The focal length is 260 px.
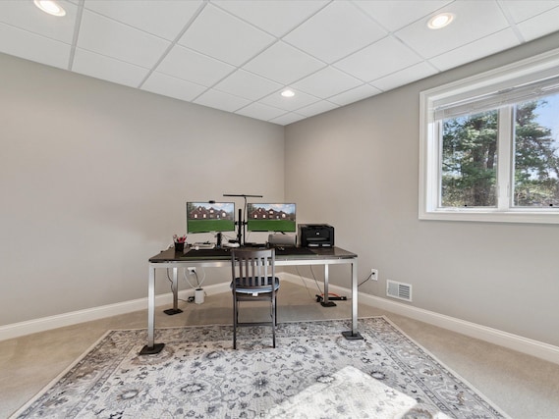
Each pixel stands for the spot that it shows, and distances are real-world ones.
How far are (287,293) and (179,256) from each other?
1884 mm

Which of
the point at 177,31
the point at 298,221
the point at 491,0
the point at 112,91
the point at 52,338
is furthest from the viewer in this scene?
the point at 298,221

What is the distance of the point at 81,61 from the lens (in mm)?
2536

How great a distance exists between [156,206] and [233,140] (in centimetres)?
150

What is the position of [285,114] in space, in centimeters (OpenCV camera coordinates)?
(9, -147, 398)

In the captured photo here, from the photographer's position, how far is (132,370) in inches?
78.7

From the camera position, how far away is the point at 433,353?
2.18m

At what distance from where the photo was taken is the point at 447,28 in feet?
6.54

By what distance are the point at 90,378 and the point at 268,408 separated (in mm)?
1338

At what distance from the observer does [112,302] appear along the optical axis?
119 inches

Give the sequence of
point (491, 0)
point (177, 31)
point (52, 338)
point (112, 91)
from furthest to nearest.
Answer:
point (112, 91) > point (52, 338) > point (177, 31) > point (491, 0)

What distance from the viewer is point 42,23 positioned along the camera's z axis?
2.02m

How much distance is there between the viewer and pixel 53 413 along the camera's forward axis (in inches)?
61.8

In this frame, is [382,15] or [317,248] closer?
[382,15]

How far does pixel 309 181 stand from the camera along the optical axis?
164 inches

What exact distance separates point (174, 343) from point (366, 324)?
1945 millimetres

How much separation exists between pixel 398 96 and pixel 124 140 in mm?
3292

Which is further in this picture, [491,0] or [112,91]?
[112,91]

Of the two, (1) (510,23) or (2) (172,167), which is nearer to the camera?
(1) (510,23)

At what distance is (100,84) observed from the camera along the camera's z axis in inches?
116

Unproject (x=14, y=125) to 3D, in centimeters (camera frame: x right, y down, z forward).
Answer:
(-253, -81, 250)

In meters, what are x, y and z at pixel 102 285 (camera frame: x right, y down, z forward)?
(-2.01, 0.86, 2.97)

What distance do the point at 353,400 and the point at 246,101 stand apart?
11.1ft
